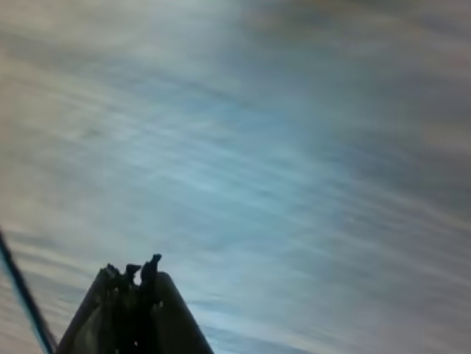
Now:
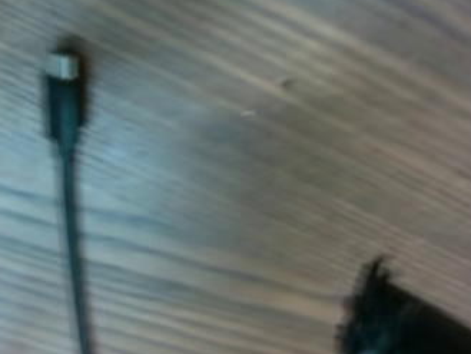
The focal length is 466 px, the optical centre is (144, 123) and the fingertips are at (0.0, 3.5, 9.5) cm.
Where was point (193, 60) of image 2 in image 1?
[21, 126]
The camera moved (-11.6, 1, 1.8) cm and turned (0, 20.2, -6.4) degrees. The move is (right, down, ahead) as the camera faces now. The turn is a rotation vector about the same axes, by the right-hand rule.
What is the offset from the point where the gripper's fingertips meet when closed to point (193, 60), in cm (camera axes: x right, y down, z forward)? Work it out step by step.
Same point in image 1: (21, 126)
Lens distortion: small
Without the rotation = (21, 126) rotated by (0, -20.2, 6.4) degrees = (-181, 100)
Parallax in x = -181 - 193 = -374 px
Pixels from centre = -181 - 144 = -325 px
Depth = (focal length * move right - pixels from centre * move ahead) / parallax = (466 * (-11.6) - (-325) * 1.8) / (-374) = (-5405.6 - (-585)) / (-374) = -4820.6 / (-374) = 12.9 cm
Right of the camera = (x - centre x) * depth / focal length = (193 - 144) * 12.9 / 466 = 1.4 cm
Down from the camera = (y - centre y) * depth / focal length = (60 - 123) * 12.9 / 466 = -1.7 cm
Offset = (right, down, depth) - fingertips = (1.4, -1.7, 12.9) - (0.0, 3.5, 9.5) = (1.4, -5.2, 3.4) cm
Between the fingers? no
